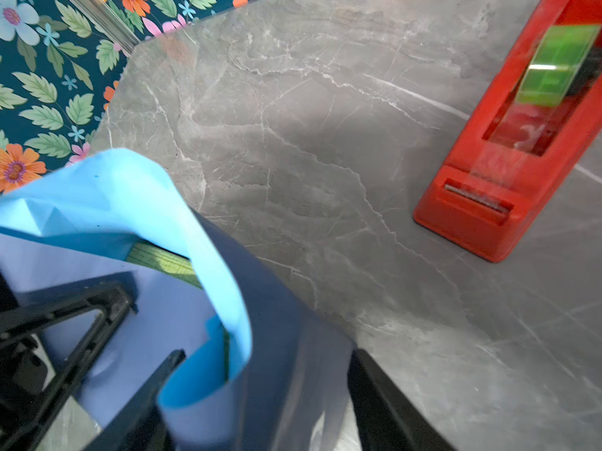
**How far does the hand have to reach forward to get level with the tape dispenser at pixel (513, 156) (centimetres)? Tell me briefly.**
8.2 centimetres ahead.

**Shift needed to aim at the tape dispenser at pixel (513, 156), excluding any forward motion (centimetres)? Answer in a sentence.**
Move 14.5 centimetres to the right and 5.2 centimetres up to align with the tape dispenser at pixel (513, 156).

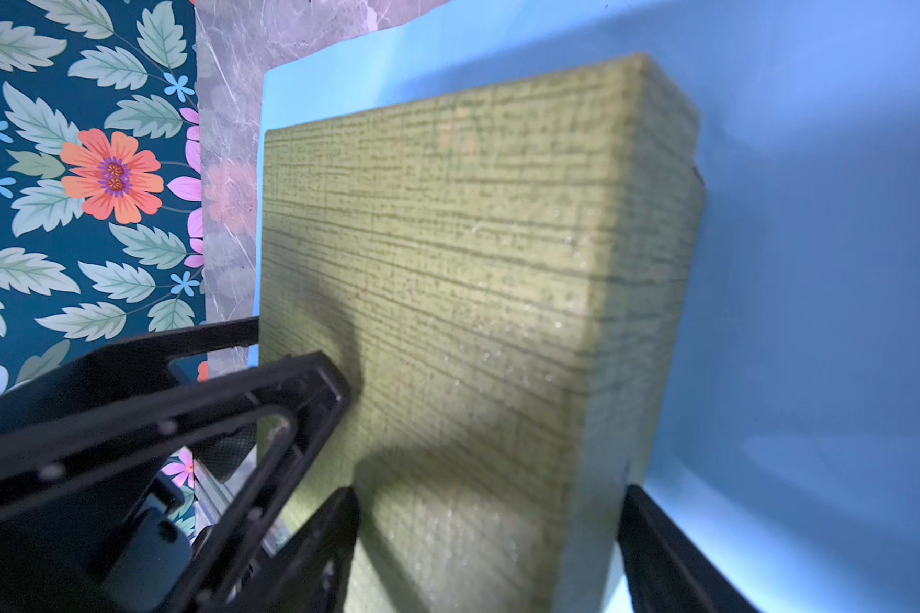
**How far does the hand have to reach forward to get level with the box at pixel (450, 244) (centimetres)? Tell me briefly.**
0.5 centimetres ahead.

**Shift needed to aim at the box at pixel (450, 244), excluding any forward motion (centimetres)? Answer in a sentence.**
Move 0.6 centimetres to the left and 6.6 centimetres up to align with the box at pixel (450, 244).

